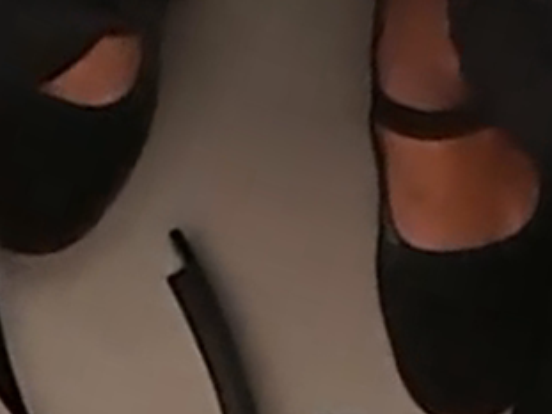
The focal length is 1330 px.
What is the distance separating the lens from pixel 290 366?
2.231ft

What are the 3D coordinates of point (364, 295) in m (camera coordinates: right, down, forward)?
(0.045, 0.045, 0.683)

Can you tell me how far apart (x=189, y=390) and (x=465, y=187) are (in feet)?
0.565

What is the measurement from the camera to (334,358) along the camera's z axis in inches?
26.67

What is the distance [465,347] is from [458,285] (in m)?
0.032

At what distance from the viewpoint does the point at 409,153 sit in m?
0.651

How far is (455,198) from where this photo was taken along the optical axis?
0.643 metres

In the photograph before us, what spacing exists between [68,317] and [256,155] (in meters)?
0.127

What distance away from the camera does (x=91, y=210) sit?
2.322 ft

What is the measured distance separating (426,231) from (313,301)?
0.254 ft

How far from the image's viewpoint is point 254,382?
2.225ft

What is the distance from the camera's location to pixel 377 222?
690 millimetres

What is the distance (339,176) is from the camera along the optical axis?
699 millimetres

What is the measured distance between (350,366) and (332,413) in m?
0.024

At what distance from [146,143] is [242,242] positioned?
76 mm

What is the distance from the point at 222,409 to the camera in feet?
2.211

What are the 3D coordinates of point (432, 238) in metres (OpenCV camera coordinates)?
(0.076, 0.016, 0.645)

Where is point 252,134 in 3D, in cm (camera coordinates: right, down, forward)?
(-1.2, -3.9, 70.9)
